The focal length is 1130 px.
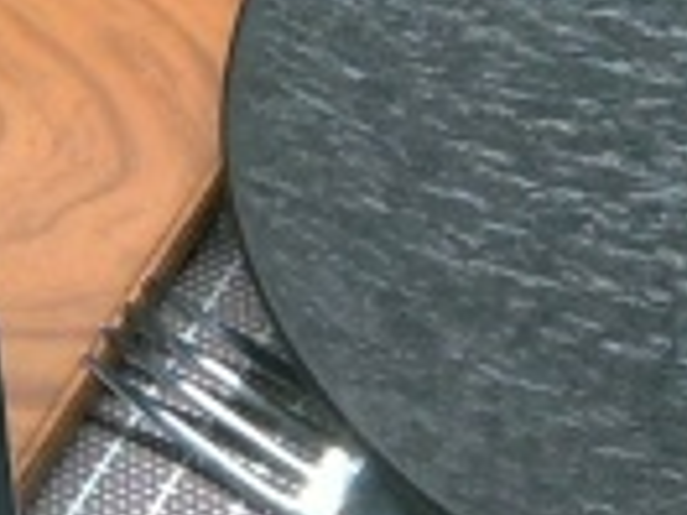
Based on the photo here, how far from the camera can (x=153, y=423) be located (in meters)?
0.200

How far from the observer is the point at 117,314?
20.1 centimetres

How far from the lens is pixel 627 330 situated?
0.593 feet

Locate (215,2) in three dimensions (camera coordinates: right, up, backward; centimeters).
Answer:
(-2.6, 5.4, -24.6)

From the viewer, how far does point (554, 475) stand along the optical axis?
0.541ft

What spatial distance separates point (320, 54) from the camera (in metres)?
0.210

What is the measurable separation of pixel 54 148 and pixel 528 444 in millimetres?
117

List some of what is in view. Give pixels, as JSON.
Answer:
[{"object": "fork", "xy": [392, 501]}]

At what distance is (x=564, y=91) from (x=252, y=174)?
0.059 m

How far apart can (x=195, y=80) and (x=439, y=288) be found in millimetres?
80

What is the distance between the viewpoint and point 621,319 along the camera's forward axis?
0.596 feet

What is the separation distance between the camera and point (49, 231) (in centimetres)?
22.2

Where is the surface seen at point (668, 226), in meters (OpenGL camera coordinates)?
(0.056, 0.005, -0.191)

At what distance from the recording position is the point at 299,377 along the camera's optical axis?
17.9cm

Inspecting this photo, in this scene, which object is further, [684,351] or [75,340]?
[75,340]

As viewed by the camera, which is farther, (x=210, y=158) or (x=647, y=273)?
(x=210, y=158)

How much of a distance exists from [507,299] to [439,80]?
4.7 centimetres

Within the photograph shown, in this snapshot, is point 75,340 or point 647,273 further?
point 75,340
